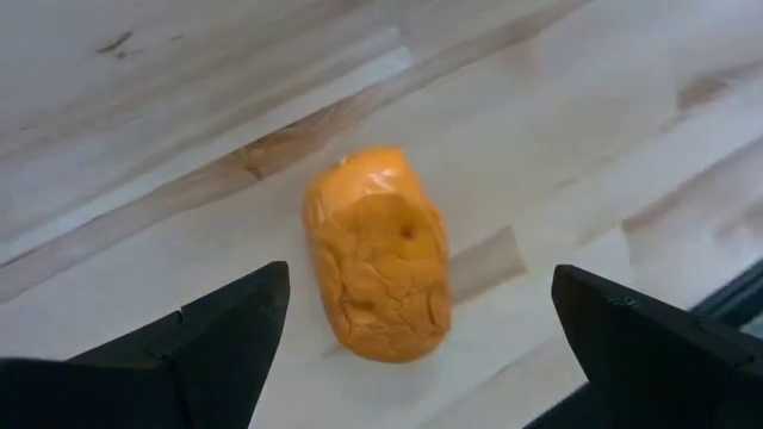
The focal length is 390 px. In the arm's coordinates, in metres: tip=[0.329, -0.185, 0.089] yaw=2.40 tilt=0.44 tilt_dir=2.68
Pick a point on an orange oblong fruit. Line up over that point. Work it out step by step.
Orange oblong fruit: pixel (378, 253)
Spot straight below the gripper: (380, 256)
Offset right in the image ≈ -0.001 m
Offset up in the image ≈ 0.002 m
Image right, in the arm's axes = (cos(yaw), sin(yaw)) = (cos(2.40), sin(2.40)) = (-0.737, 0.675)
Image up, in the arm's axes = (-sin(yaw), cos(yaw)) = (-0.675, -0.737)
Move = offset right × image right + offset up × image up = -0.001 × (-0.737, 0.675) + 0.002 × (-0.675, -0.737) = (-0.001, -0.002) m
Target = tip + move = (0.329, -0.185) + (-0.001, -0.002) = (0.328, -0.187) m
Distance to move = √((-0.001)² + (-0.002)²) = 0.002 m
Already lined up (within 0.02 m)? 0.002 < 0.02, so yes
